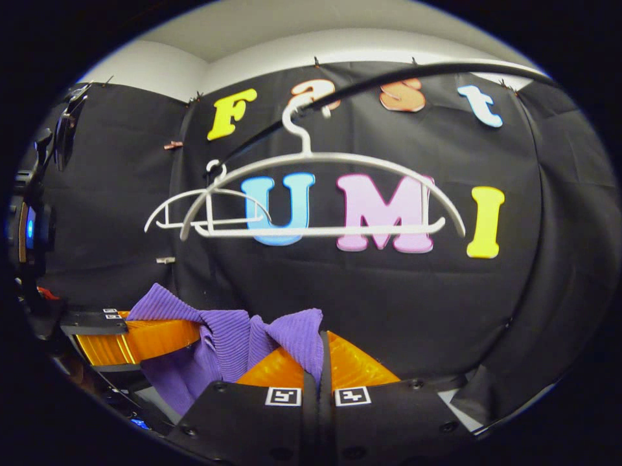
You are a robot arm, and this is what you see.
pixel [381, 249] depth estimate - 68.3 cm.
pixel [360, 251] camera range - 70.4 cm.
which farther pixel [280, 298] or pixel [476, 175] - Pixel [280, 298].
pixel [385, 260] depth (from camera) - 68.2 cm.
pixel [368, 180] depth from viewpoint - 67.7 cm.
